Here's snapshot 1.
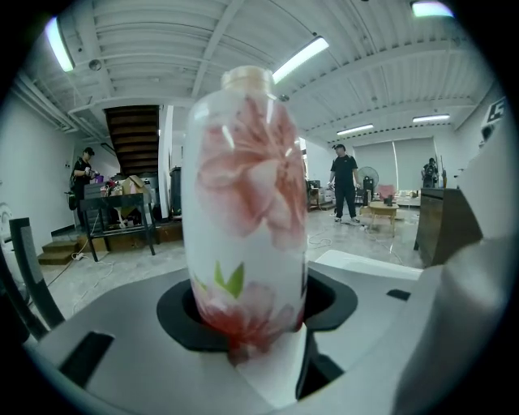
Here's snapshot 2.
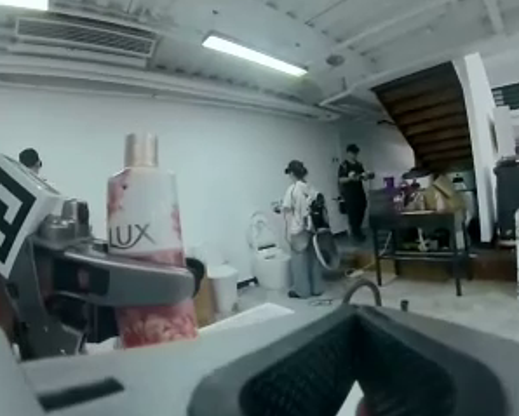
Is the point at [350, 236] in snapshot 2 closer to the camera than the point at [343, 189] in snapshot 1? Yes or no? No.
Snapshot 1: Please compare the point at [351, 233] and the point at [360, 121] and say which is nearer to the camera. The point at [351, 233].
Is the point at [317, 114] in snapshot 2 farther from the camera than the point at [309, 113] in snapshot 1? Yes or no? Yes.
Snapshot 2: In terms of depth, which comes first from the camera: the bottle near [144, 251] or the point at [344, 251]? The bottle near [144, 251].
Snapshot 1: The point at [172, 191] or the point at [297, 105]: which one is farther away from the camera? The point at [297, 105].
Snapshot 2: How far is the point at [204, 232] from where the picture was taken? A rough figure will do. 3.5 meters.
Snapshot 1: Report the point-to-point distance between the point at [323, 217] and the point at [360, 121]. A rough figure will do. 3.5 meters.
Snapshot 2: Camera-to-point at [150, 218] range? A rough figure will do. 0.2 meters.
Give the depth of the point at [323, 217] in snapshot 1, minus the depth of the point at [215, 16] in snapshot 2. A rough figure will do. 0.9 meters.
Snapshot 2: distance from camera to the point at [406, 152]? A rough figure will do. 5.2 meters.
